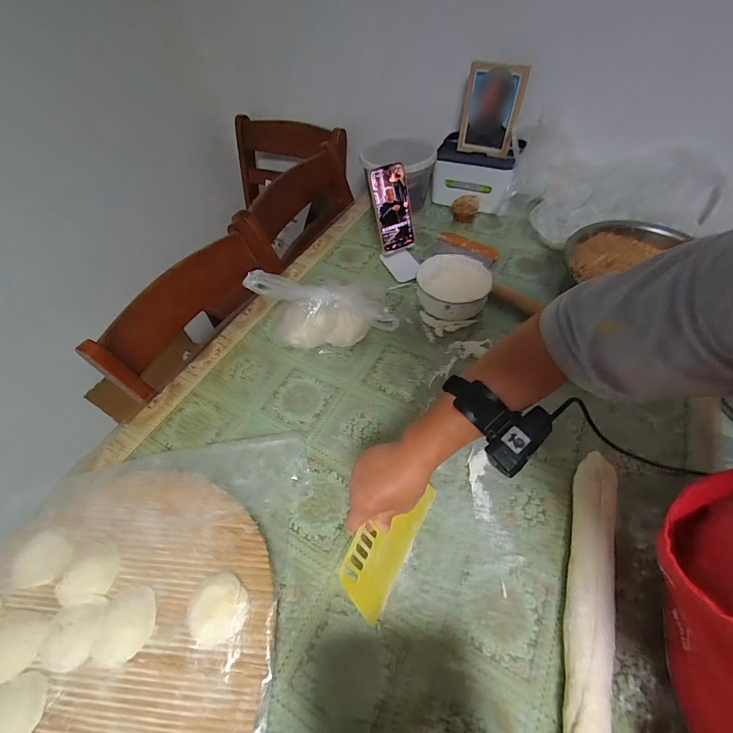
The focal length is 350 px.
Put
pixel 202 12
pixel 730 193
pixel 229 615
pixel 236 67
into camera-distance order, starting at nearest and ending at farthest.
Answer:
pixel 229 615 < pixel 730 193 < pixel 202 12 < pixel 236 67

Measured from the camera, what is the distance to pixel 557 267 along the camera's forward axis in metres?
0.756

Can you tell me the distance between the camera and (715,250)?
222mm

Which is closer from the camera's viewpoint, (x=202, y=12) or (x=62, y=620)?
(x=62, y=620)

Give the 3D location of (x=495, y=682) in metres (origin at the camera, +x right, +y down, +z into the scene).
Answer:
(0.138, 0.337, 0.372)

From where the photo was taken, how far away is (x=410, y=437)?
1.206 ft

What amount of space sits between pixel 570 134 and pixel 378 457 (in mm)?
870

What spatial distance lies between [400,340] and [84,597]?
0.568 meters

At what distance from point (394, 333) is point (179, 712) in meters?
0.574

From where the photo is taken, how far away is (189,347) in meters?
1.189

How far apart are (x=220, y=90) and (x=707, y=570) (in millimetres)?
1592

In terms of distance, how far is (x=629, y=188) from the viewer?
2.483 feet

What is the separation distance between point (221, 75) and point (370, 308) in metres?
1.045

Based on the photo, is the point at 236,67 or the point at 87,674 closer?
the point at 87,674

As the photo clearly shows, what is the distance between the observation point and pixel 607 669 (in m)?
0.344

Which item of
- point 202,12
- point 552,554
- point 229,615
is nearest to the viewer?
point 229,615

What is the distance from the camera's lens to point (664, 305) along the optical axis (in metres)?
0.243

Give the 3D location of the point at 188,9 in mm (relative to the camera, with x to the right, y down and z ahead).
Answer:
(-480, -965, 943)

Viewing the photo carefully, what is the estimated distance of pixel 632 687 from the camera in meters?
0.360

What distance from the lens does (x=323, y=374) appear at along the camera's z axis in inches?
24.61

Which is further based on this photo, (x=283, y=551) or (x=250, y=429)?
(x=250, y=429)

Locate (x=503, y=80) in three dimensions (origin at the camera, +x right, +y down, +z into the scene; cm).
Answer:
(27.2, -56.9, 69.3)

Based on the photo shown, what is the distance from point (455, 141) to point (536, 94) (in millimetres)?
221
